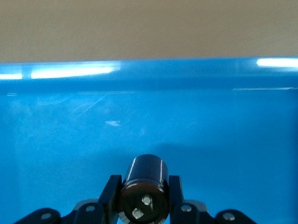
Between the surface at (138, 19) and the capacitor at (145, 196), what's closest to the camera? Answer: capacitor at (145, 196)
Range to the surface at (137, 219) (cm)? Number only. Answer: 13.5
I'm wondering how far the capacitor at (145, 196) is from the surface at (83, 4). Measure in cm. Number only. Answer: 15.7
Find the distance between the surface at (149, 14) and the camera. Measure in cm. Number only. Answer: 19.8
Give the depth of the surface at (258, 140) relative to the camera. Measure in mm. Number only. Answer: 210
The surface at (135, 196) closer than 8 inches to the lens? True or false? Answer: True
